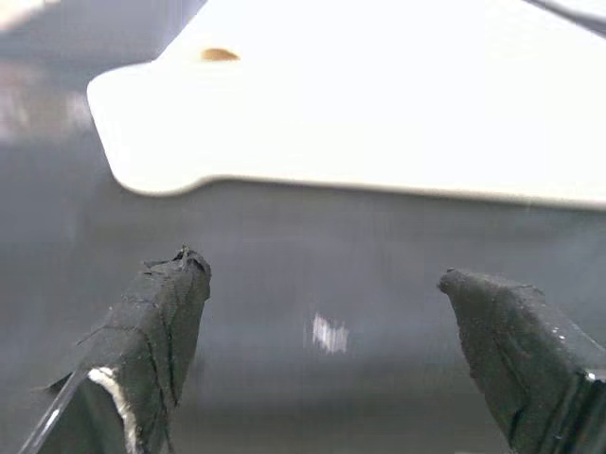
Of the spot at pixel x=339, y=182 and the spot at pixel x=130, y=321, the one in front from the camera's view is the spot at pixel x=130, y=321.
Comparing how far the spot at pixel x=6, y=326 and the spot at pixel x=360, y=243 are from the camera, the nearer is the spot at pixel x=6, y=326.
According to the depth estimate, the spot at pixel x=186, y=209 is 0.205 m from the camera.
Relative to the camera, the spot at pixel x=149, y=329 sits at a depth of 0.067 m.
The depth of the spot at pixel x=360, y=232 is 0.205 m.
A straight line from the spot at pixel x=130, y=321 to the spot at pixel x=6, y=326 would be 0.122 m long.
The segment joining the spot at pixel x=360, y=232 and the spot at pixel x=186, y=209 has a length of 0.093 m.
